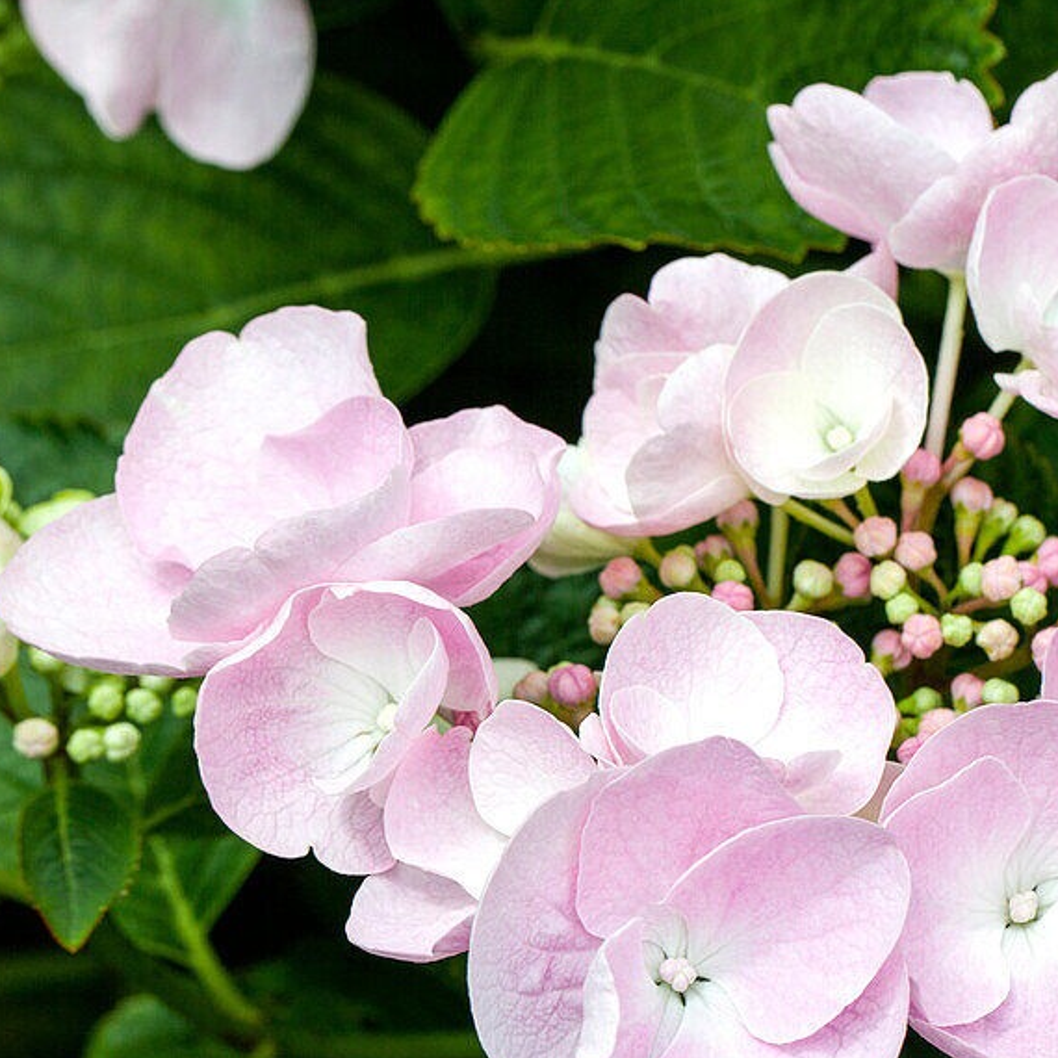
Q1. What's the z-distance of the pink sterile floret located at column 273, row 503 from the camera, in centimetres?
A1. 23.5 cm.

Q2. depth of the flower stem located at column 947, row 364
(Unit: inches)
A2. 10.0 in.

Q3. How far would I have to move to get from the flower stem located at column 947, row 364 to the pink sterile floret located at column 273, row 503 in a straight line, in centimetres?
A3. 6.3 cm.

